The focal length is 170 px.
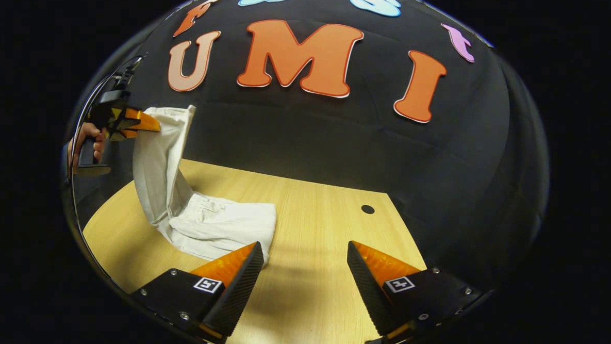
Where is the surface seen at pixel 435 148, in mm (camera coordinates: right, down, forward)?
(500, -105, 486)

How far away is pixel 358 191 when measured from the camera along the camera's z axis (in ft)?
2.29

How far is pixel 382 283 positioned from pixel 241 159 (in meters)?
0.69

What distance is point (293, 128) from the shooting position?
0.55 metres

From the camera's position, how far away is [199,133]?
61.0 centimetres

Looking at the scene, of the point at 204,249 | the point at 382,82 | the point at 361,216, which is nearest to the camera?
the point at 204,249

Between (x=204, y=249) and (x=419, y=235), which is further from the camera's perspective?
(x=419, y=235)

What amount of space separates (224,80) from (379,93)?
51.7 centimetres

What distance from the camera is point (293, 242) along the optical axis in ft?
1.32

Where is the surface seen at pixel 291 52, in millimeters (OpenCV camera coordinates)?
(-41, -405, 372)

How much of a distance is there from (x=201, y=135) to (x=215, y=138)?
0.279ft

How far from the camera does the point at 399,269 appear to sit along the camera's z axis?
8.1 centimetres

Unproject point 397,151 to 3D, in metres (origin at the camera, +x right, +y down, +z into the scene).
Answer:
(0.336, -0.087, 0.537)

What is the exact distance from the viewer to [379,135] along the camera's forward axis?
0.51 meters

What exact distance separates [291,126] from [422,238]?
2.744ft

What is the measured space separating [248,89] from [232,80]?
73mm

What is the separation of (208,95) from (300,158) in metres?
0.47

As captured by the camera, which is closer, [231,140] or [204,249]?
[204,249]

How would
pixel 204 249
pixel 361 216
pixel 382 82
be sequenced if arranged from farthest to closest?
pixel 361 216
pixel 382 82
pixel 204 249

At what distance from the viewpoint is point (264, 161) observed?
2.164ft

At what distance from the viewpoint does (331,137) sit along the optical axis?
551 millimetres

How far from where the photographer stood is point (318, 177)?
67.8 centimetres
